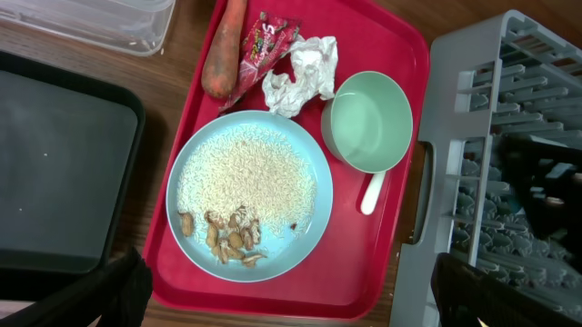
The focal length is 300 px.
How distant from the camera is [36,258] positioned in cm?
25.9

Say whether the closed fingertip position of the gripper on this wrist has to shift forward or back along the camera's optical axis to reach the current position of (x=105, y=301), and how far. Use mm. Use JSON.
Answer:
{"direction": "back", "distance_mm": 21}

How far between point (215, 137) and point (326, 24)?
20.6 cm

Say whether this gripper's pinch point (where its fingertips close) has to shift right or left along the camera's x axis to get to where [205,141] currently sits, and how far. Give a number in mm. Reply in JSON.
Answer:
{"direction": "left", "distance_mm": 89}

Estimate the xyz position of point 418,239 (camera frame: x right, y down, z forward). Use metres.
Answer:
(0.174, 0.104, 0.405)

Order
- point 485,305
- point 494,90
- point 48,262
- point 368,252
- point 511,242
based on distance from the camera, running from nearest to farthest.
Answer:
point 485,305 → point 48,262 → point 494,90 → point 368,252 → point 511,242

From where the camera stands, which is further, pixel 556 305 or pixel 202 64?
pixel 556 305

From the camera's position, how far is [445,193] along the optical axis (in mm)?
383

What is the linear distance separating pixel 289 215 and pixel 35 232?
241mm

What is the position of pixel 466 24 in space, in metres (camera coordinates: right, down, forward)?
(0.287, -0.231, 0.481)

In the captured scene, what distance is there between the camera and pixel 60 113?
26.5 centimetres

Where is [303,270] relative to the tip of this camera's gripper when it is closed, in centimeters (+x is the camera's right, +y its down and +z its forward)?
(1.4, 9.8, 27.0)

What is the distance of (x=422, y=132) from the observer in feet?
1.417

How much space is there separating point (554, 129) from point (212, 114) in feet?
1.845

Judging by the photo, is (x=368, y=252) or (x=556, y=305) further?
(x=556, y=305)

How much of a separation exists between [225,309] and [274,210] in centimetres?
11.7

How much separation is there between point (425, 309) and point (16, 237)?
1.455 ft

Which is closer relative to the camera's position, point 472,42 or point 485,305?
point 485,305

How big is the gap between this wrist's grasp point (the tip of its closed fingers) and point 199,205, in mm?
235

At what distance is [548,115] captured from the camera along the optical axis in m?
0.526

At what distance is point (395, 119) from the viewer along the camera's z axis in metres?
0.386

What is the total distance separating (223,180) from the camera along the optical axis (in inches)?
12.55

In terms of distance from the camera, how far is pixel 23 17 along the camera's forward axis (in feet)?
0.837

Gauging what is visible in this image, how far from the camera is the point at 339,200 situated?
0.384 m

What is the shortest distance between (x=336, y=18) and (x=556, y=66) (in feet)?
1.262

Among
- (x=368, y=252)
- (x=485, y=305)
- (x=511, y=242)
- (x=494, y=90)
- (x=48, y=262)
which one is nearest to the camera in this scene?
(x=485, y=305)

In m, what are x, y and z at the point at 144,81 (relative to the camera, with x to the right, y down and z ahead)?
(-0.148, -0.083, 0.294)
